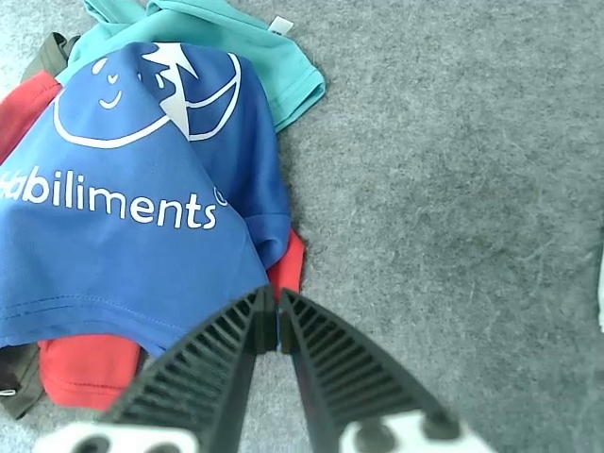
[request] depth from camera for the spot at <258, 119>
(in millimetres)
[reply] 293 millimetres
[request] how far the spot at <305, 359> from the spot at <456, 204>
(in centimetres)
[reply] 22.5 centimetres
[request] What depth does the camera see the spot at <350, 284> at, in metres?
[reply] 0.292 metres
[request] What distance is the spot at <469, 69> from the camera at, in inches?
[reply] 12.3 inches
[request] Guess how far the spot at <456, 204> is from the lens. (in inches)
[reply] 11.5 inches
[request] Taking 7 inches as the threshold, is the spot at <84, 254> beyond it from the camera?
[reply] yes
